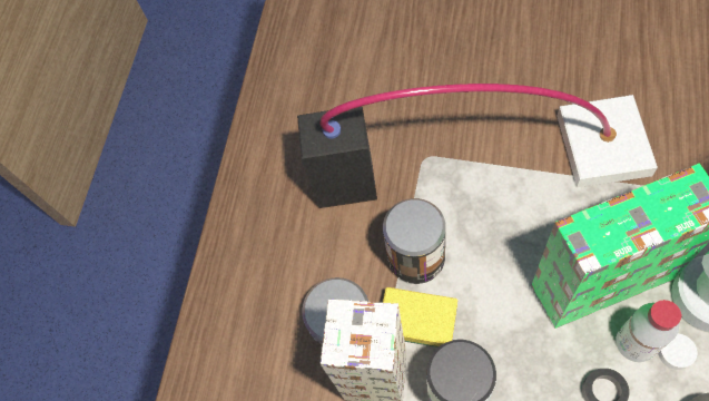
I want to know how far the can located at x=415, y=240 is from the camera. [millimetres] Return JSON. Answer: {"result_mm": 837}
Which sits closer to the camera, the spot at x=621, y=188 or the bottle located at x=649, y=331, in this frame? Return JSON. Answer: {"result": "bottle located at x=649, y=331"}
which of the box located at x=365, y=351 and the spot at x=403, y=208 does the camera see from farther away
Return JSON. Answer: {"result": "spot at x=403, y=208"}
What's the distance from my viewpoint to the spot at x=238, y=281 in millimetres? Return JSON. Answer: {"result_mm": 958}
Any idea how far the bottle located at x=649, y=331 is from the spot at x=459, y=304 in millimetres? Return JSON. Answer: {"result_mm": 228}
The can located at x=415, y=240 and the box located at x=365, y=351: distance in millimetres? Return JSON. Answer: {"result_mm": 188}
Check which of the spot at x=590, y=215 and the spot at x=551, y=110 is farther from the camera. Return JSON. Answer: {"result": "spot at x=551, y=110"}
